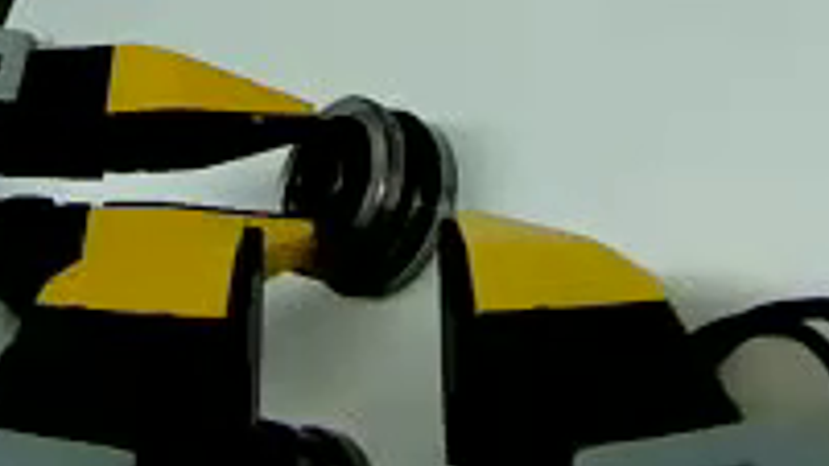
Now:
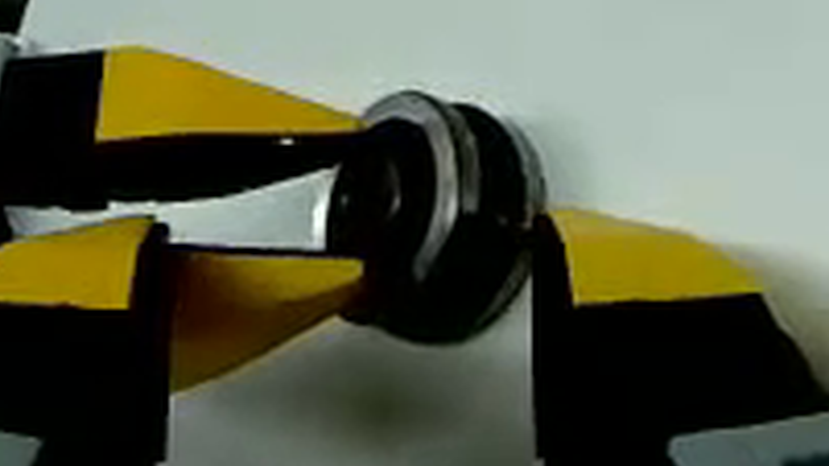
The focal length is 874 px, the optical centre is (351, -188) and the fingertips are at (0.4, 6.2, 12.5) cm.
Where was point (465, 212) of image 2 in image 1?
[391, 193]
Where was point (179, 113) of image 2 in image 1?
[175, 95]
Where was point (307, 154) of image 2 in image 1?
[272, 133]
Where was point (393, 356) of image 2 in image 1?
[331, 305]
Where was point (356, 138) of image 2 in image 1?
[313, 122]
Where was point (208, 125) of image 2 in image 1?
[197, 103]
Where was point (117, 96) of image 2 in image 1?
[124, 82]
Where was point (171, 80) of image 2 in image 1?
[170, 71]
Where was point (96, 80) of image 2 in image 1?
[107, 68]
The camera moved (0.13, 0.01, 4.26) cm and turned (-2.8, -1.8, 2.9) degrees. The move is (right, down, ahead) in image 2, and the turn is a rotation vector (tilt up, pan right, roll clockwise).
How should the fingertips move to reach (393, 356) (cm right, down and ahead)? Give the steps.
Match in image 1: (331, 305)
Lens distortion: too large to triangulate
Depth ≈ 13.8 cm
Right of the camera ≈ 0.8 cm
Down from the camera ≈ 10.0 cm
From the fingertips = (right, down, depth) - fingertips = (0.8, 10.0, 13.8) - (0.4, 6.2, 12.5) = (0.4, 3.8, 1.3) cm
Between the fingers? no
